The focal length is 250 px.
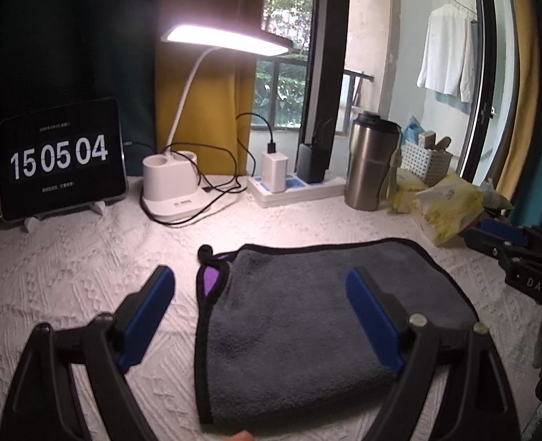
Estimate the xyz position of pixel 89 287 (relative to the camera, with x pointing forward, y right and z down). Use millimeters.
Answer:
(207, -197, 78)

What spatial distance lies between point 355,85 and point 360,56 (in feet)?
1.192

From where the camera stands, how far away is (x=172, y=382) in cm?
15.2

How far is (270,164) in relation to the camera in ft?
1.251

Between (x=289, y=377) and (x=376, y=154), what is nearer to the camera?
(x=289, y=377)

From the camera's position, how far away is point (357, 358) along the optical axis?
170mm

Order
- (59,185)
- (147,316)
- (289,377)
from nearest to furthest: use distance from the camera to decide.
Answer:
(147,316)
(289,377)
(59,185)

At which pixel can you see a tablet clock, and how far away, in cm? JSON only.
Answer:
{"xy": [60, 158], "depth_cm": 27.9}

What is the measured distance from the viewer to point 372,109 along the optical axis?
2.054 metres

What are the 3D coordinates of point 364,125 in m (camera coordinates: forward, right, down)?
(0.362, 0.157, -0.154)

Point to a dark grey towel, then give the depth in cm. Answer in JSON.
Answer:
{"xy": [300, 330], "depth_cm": 20.4}

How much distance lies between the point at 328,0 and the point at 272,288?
23.90 inches

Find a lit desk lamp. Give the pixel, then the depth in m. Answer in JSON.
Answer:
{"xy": [180, 186], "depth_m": 0.372}

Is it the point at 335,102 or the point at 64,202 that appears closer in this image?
the point at 64,202

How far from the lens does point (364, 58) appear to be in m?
1.967

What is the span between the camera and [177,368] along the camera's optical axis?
164 millimetres

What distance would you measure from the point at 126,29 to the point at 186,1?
0.114m

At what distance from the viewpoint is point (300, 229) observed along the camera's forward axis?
36.5 centimetres

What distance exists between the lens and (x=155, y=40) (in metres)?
0.281

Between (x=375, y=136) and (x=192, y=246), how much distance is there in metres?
0.324
